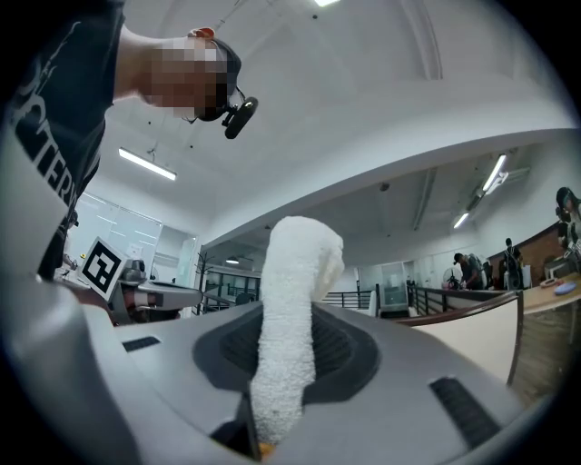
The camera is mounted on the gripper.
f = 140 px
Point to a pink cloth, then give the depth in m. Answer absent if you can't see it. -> absent
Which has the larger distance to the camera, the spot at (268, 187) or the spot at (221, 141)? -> spot at (221, 141)
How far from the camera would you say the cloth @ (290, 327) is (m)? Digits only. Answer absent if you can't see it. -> 0.08
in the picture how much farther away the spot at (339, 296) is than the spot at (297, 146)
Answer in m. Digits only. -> 3.81
